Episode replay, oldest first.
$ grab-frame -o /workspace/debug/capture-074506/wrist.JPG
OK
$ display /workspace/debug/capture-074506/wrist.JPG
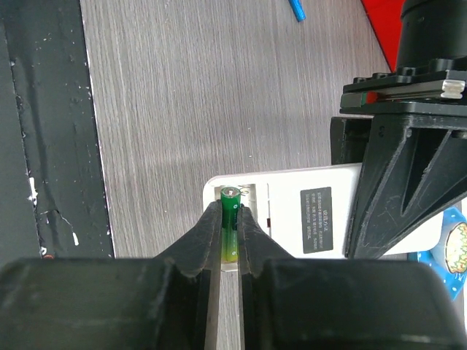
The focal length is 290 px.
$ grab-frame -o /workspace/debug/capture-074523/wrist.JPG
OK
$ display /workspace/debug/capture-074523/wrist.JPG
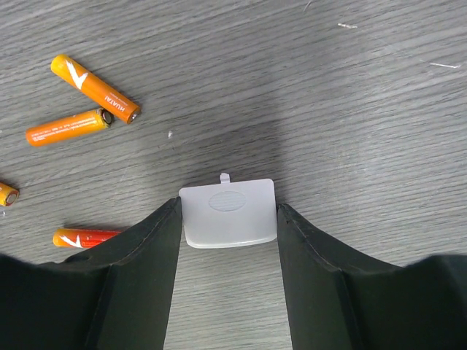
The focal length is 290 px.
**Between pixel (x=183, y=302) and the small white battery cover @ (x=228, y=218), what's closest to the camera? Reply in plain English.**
The small white battery cover @ (x=228, y=218) sits closer.

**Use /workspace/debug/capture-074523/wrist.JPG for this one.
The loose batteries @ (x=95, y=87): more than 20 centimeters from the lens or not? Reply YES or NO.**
NO

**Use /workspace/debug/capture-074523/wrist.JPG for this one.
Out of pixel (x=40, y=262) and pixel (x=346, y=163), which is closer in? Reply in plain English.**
Pixel (x=346, y=163), by the look of it.

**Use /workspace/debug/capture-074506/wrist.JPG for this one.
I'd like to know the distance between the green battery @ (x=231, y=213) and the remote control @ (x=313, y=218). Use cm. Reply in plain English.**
I get 4.9 centimeters.

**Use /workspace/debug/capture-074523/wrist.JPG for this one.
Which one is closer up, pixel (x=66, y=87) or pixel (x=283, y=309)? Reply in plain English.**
Pixel (x=66, y=87) is nearer the lens.

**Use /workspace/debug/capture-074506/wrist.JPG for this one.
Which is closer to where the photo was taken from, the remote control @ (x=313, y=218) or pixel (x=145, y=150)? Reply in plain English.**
The remote control @ (x=313, y=218) is the nearer one.

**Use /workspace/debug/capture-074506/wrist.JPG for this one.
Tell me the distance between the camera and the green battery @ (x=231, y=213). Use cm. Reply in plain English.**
Depth: 13.1 centimeters.

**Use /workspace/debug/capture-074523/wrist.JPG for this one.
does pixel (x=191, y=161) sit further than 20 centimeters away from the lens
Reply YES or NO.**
NO

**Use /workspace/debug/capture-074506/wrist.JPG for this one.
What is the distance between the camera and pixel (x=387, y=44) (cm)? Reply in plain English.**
Somewhere near 45.2 centimeters.

